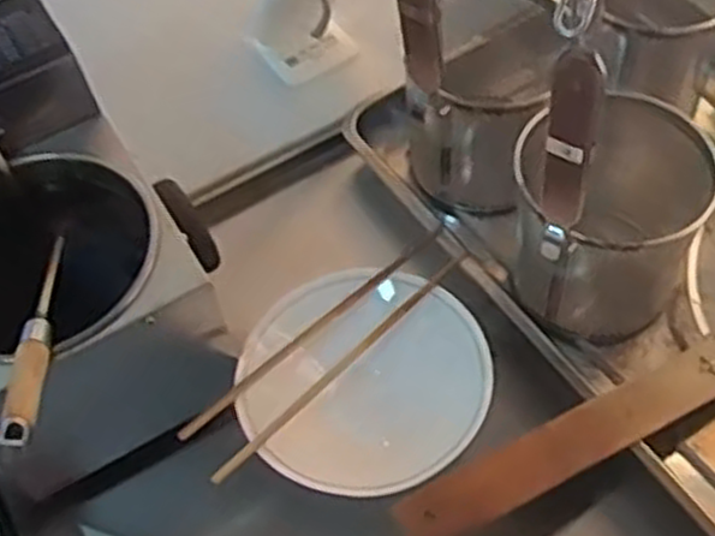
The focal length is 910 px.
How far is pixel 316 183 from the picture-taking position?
922mm

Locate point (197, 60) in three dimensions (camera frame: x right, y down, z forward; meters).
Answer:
(-0.166, -0.216, 0.987)

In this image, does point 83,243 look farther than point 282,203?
No

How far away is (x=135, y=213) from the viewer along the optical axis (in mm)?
651

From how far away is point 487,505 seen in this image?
0.608 meters

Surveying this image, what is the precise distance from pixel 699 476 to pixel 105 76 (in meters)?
0.683

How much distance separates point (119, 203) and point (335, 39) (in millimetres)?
347

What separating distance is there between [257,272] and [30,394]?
0.387 metres

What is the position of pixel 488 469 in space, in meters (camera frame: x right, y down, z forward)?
(0.090, 0.139, 0.614)

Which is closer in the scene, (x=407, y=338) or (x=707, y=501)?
(x=707, y=501)

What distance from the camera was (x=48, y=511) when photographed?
27.30 inches

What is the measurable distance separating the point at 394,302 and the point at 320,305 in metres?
0.061

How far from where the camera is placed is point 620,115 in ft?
2.465

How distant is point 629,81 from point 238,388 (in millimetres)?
445

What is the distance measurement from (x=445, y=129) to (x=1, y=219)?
0.359 m

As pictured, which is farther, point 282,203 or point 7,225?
point 282,203

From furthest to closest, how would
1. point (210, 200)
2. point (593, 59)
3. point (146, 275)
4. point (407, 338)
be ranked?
point (210, 200), point (407, 338), point (146, 275), point (593, 59)

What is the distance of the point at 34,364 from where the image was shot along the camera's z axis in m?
0.559

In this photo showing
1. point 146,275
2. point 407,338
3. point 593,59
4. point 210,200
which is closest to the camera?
point 593,59

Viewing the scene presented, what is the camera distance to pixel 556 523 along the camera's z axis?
733 millimetres

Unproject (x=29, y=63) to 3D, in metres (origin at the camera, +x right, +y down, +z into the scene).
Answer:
(-0.227, -0.141, 0.660)

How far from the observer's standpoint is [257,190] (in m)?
0.875

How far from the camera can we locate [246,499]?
0.747 metres
